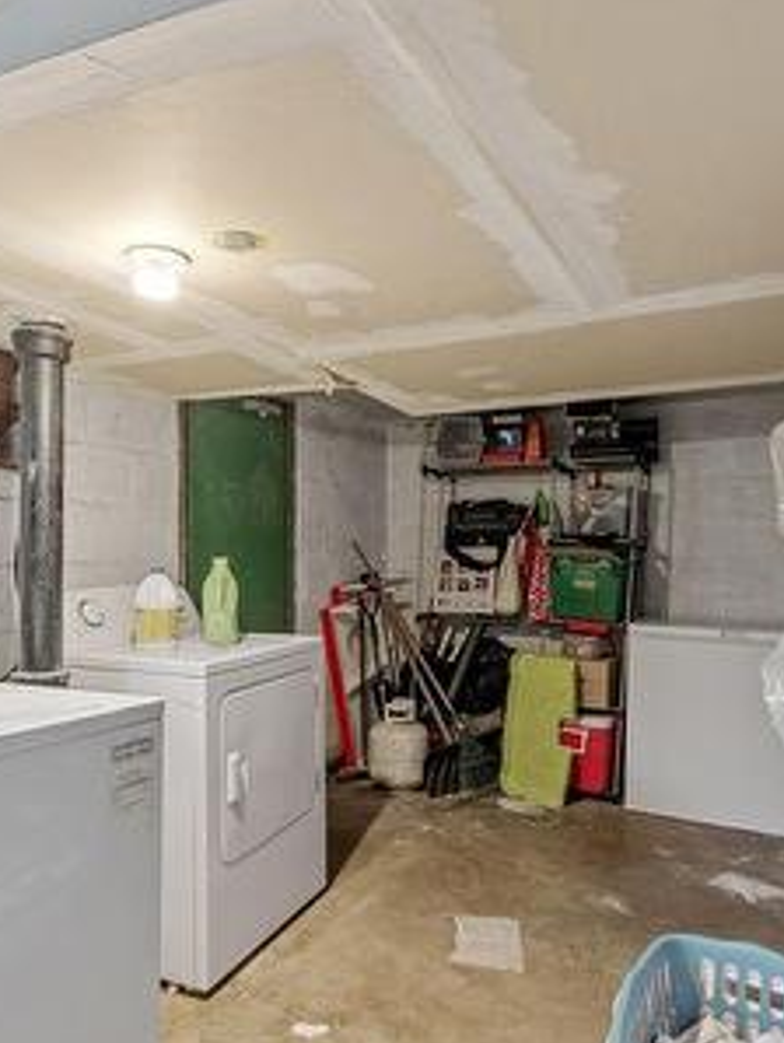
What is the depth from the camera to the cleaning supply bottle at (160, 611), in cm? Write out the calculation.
Edges: (157, 568), (157, 645)
True size parallel to the image plane ≈ 27.2 cm
Apparent size = 645 − 568 = 77 px
Focal length ≈ 790 px
Distance = focal length × true size ÷ apparent size = 790 × 27.2 ÷ 77 = 279.1 cm
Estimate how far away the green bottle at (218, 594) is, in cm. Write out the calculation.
Edges: (219, 555), (221, 645)
True size parallel to the image plane ≈ 31.7 cm
Apparent size = √((221 − 219)² + (645 − 555)²) = 90 px
Distance = focal length × true size ÷ apparent size = 790 × 31.7 ÷ 90 = 278.3 cm
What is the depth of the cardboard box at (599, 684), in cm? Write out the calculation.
Edges: (597, 658), (597, 711)
True size parallel to the image plane ≈ 27.7 cm
Apparent size = 711 − 658 = 53 px
Distance = focal length × true size ÷ apparent size = 790 × 27.7 ÷ 53 = 412.9 cm
